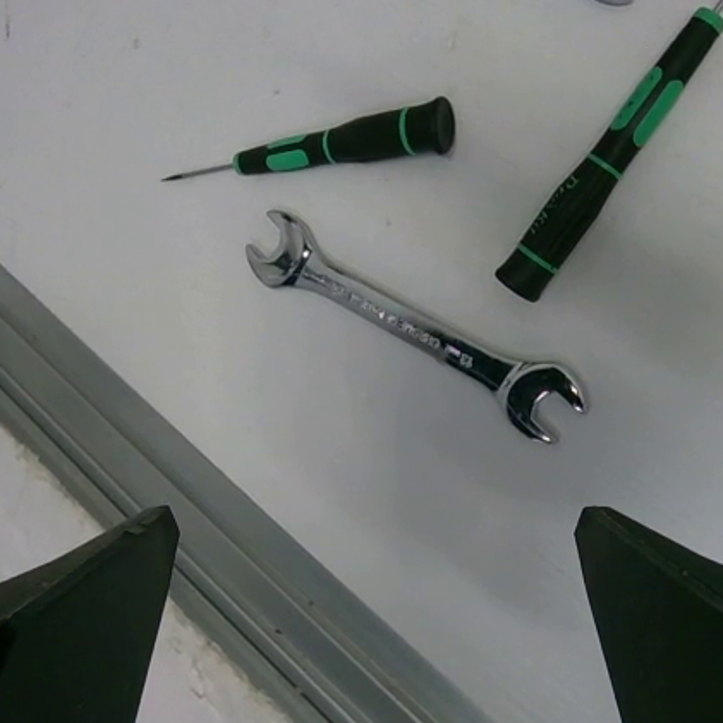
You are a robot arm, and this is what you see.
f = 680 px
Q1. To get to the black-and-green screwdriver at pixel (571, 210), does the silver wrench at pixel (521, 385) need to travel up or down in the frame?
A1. up

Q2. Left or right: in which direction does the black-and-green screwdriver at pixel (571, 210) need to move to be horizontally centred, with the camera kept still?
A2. left

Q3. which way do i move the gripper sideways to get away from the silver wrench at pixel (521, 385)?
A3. left

